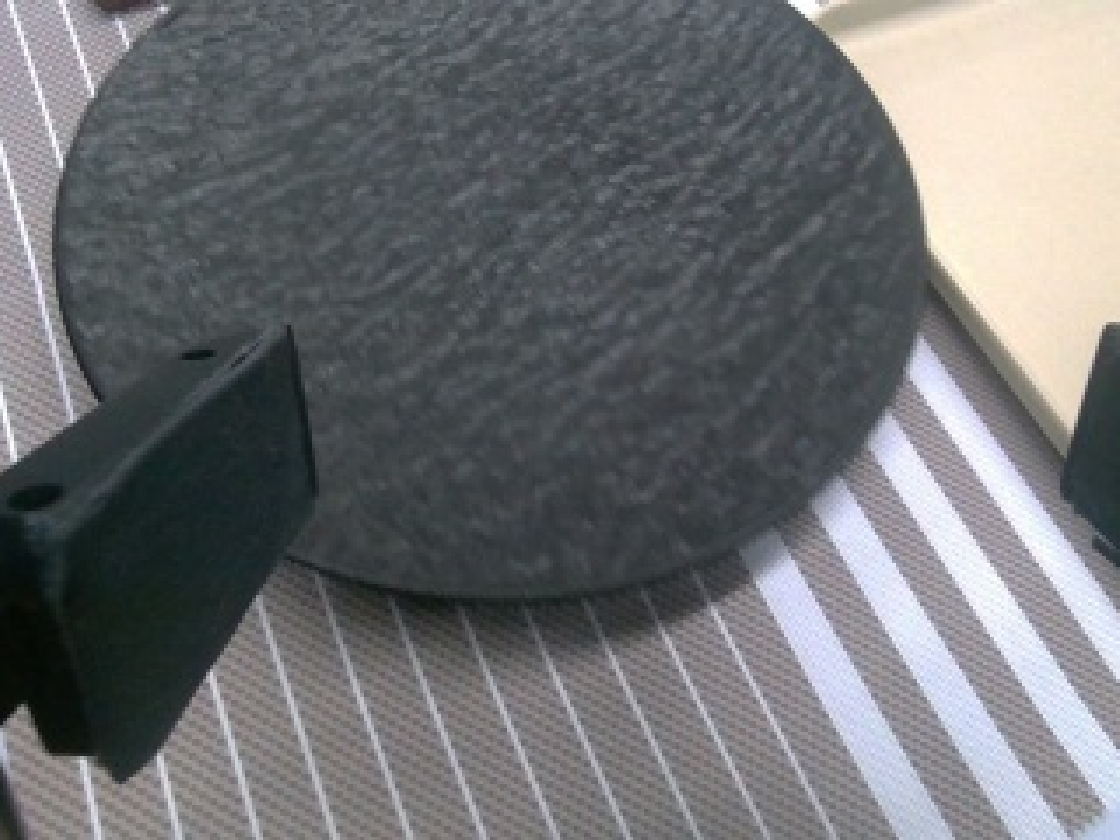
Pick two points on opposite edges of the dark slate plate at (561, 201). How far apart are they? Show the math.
Physical size ≈ 19.9 cm
Edges: (64, 299), (918, 299)
Size in the image = 918 - 64 = 854 px
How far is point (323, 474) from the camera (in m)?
0.162
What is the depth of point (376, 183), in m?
0.199
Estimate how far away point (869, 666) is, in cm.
17.5
